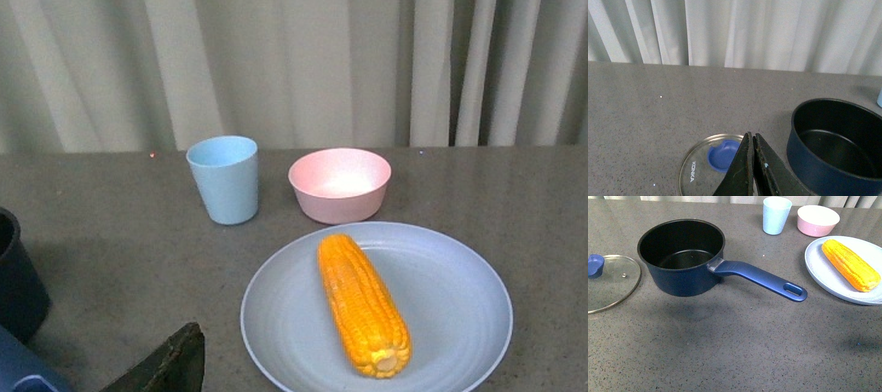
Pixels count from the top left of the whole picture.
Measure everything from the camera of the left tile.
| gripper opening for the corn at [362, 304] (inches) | 2 |
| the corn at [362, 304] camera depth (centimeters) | 37 |
